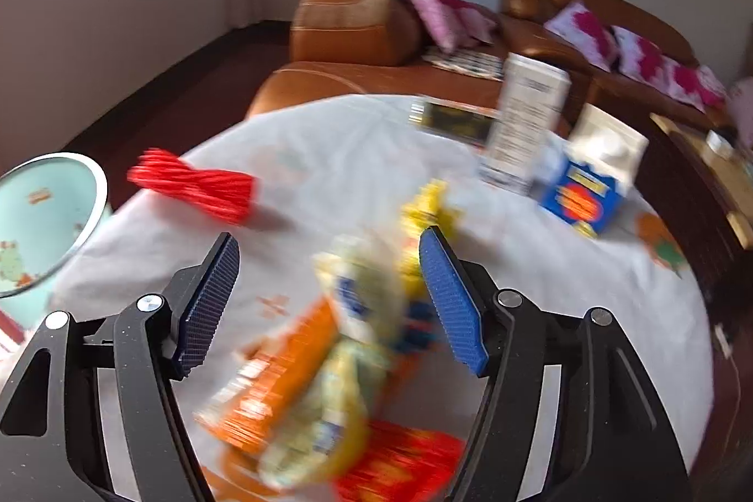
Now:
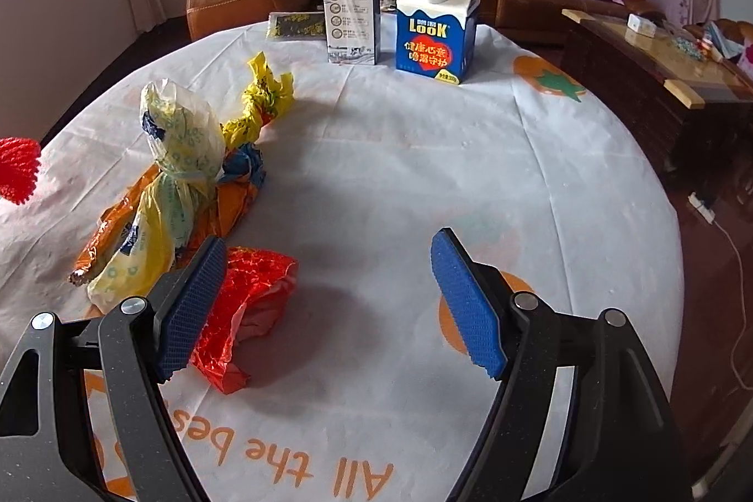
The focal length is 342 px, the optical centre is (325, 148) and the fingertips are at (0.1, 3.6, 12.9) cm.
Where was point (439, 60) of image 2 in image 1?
[585, 213]
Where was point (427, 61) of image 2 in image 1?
[573, 208]
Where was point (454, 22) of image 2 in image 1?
[614, 184]
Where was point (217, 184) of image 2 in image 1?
[399, 357]
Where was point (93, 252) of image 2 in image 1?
[254, 418]
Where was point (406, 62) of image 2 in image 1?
[551, 201]
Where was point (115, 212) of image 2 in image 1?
[268, 359]
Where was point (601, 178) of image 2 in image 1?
[676, 365]
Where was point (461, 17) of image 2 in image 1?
[621, 182]
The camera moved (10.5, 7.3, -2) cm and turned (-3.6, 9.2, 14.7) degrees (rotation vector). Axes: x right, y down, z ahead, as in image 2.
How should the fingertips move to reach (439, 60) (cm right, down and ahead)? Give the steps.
Same point in image 1: (585, 213)
Lens distortion: too large to triangulate
Estimated depth ≈ 32.2 cm
Right of the camera ≈ 11.5 cm
Down from the camera ≈ -8.9 cm
From the fingertips = (right, down, depth) - fingertips = (11.5, -8.9, 32.2) - (0.1, 3.6, 12.9) = (11.4, -12.5, 19.3) cm
If I closed now, would that point be between the fingertips? no
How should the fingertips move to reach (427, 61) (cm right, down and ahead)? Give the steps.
Same point in image 1: (573, 208)
Lens distortion: too large to triangulate
Estimated depth ≈ 33.0 cm
Right of the camera ≈ 10.4 cm
Down from the camera ≈ -9.0 cm
From the fingertips = (right, down, depth) - fingertips = (10.4, -9.0, 33.0) - (0.1, 3.6, 12.9) = (10.3, -12.6, 20.1) cm
If I closed now, would that point be between the fingertips? no
